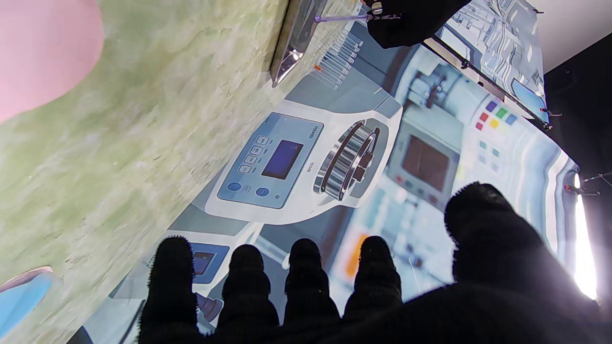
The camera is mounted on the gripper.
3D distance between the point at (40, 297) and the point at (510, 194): 1.264 meters
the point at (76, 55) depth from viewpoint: 0.119 meters
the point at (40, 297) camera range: 0.240 meters
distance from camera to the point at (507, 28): 1.861 meters
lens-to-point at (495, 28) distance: 1.781 meters
